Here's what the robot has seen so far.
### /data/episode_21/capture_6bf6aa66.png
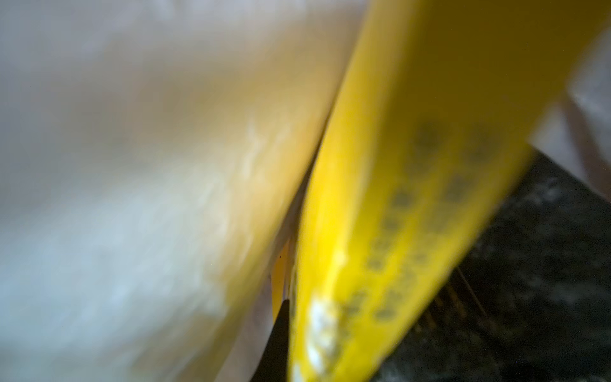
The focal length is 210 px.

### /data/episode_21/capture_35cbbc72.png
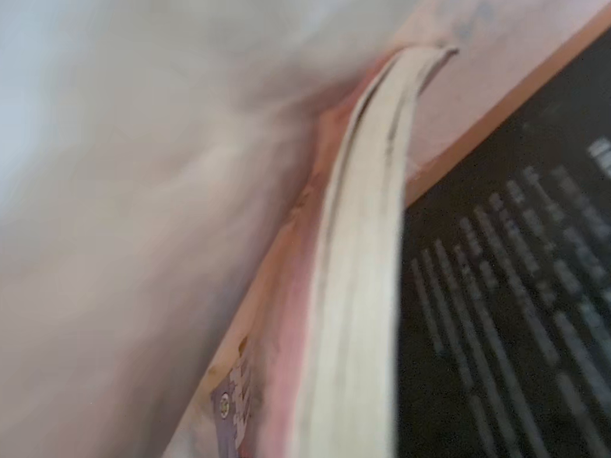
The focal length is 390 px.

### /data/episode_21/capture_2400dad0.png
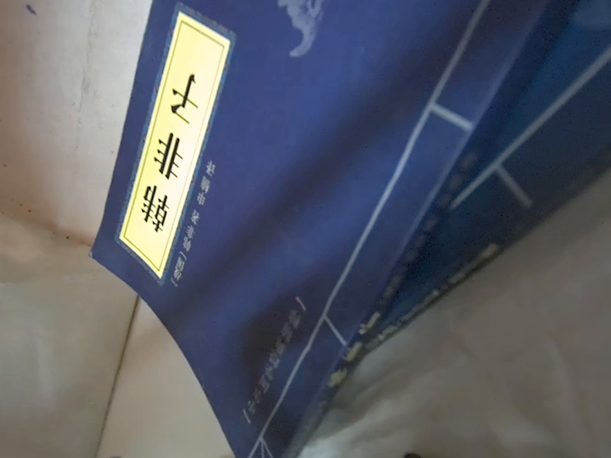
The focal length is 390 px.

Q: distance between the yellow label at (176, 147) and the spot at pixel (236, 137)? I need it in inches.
1.1 in
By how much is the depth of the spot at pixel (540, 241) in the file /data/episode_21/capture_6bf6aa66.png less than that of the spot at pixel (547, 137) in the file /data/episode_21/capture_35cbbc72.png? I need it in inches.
1.3 in
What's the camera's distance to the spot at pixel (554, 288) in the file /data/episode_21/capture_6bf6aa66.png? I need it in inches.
3.2 in
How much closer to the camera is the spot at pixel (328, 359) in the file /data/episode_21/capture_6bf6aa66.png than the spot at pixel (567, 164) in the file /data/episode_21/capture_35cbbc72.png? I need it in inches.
2.1 in
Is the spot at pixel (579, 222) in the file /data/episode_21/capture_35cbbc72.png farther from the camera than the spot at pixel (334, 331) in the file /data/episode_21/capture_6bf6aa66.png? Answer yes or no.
yes
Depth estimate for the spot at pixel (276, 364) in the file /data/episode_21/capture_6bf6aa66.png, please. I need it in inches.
2.4 in
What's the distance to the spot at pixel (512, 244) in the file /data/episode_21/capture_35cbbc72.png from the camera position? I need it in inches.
4.8 in
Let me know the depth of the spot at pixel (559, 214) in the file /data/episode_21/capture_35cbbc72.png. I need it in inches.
4.4 in
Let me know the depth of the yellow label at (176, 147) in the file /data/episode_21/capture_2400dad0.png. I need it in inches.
4.9 in
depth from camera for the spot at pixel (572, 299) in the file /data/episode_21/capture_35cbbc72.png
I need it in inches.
4.1 in
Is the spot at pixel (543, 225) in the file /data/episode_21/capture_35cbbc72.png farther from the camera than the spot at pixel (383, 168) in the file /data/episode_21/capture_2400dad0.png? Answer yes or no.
yes
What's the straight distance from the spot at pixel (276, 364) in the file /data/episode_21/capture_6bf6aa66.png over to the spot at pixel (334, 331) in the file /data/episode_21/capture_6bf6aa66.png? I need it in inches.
0.8 in
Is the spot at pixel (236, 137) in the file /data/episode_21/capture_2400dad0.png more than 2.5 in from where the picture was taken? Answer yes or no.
yes
